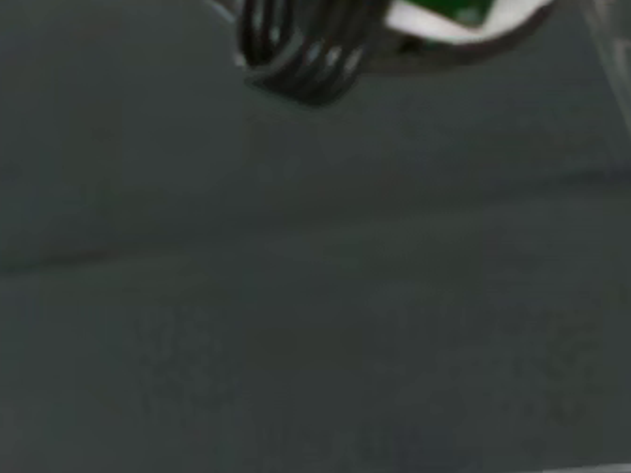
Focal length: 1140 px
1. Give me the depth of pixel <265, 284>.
488 mm.
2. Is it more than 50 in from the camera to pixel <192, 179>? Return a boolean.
False
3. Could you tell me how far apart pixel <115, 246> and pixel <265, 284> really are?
Estimated: 79 mm.
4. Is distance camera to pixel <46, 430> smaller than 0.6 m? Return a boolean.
True
